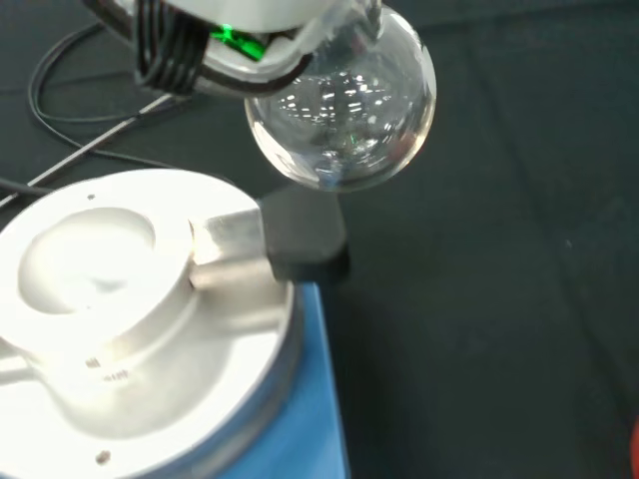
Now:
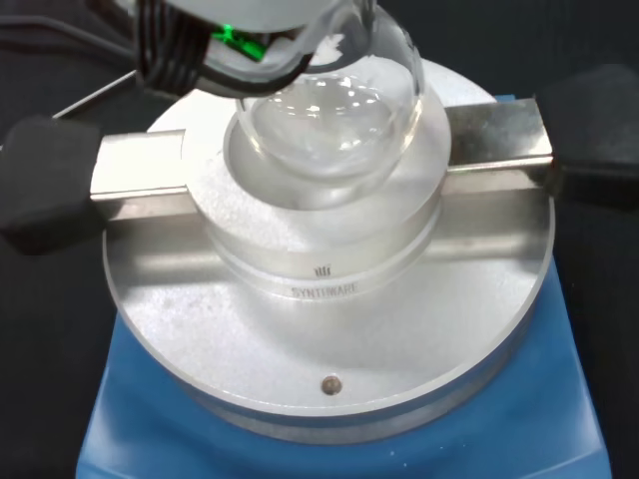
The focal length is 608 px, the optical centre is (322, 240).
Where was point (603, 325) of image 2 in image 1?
[400, 371]
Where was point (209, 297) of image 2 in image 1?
[9, 396]
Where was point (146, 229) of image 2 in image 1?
out of view
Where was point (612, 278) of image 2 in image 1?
[407, 330]
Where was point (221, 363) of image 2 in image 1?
[14, 452]
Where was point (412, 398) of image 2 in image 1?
[170, 457]
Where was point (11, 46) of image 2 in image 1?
out of view
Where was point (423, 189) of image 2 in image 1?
[165, 287]
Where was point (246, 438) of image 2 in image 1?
out of view
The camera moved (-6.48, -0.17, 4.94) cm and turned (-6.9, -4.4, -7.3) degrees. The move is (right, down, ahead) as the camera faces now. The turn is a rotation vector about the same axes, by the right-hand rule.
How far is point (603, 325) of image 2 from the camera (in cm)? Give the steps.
Same point in image 1: (400, 371)
Lens distortion: small
Without the rotation = (400, 371) rotated by (6.9, 4.4, 7.3) degrees = (433, 309)
Shift in x = 433 - 603 = -170 px
Pixels from centre = 433 - 322 = 111 px
Depth = (focal length * move right - pixels from centre * move ahead) / shift = (608 * (-6.48) - 111 * 4.94) / (-170) = (-3939.84 - 548.34) / (-170) = -4488.18 / (-170) = 26.4 cm
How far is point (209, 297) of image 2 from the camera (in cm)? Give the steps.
Same point in image 1: (9, 396)
Lens distortion: small
Without the rotation = (9, 396) rotated by (6.9, 4.4, 7.3) degrees = (59, 280)
Shift in x = 59 - 209 = -150 px
Pixels from centre = 59 - 322 = -263 px
Depth = (focal length * move right - pixels from centre * move ahead) / shift = (608 * (-6.48) - (-263) * 4.94) / (-150) = (-3939.84 - (-1299.22)) / (-150) = -2640.62 / (-150) = 17.6 cm
